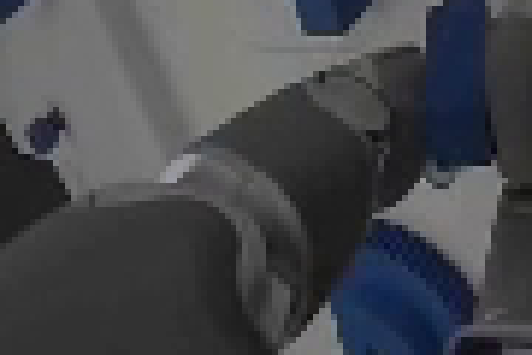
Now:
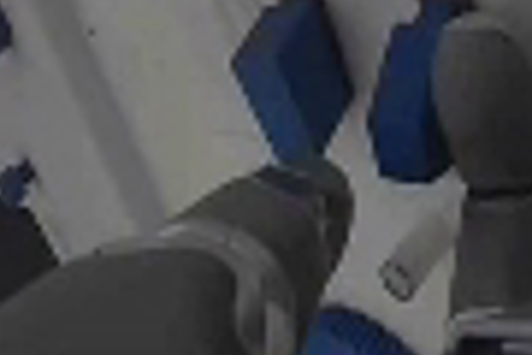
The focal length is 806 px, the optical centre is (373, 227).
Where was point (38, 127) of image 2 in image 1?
[70, 67]
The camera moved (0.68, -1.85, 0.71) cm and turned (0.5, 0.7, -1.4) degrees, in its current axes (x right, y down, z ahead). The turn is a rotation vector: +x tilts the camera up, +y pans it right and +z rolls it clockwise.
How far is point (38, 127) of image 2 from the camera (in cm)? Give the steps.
Match in image 1: (70, 67)
Lens distortion: too large to triangulate
Estimated depth ~ 28.8 cm
